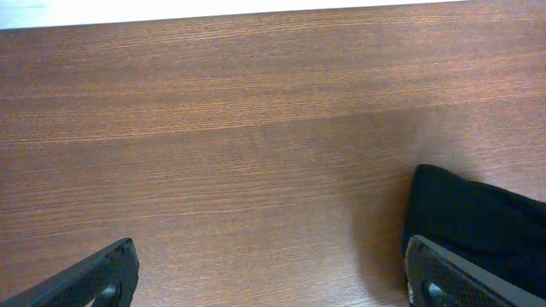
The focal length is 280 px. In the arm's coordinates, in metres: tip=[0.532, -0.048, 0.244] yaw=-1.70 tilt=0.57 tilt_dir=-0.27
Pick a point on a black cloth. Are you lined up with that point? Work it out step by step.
Black cloth: at (480, 220)
Where the gripper would land: (255, 203)
Error right in the picture ≈ 0.231 m
Error up in the picture ≈ -0.012 m
Picture right, in the arm's axes = (cos(yaw), sin(yaw)) = (cos(-1.70), sin(-1.70)) = (-0.129, -0.992)
Picture up, in the arm's axes = (-sin(yaw), cos(yaw)) = (0.992, -0.129)
Move = error right · picture right + error up · picture up = 0.231 · (-0.129, -0.992) + (-0.012) · (0.992, -0.129) = (-0.042, -0.228) m
Goal = tip + move = (0.532, -0.048) + (-0.042, -0.228) = (0.490, -0.276) m
Length of the move = √((-0.042)² + (-0.228)²) = 0.232 m
Lined up (within 0.02 m)? 0.232 ≥ 0.02, so no
